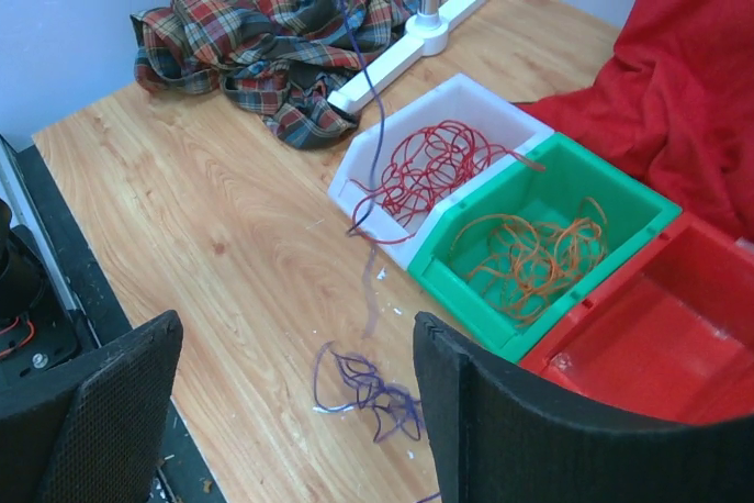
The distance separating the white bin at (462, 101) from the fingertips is 41.1 centimeters.
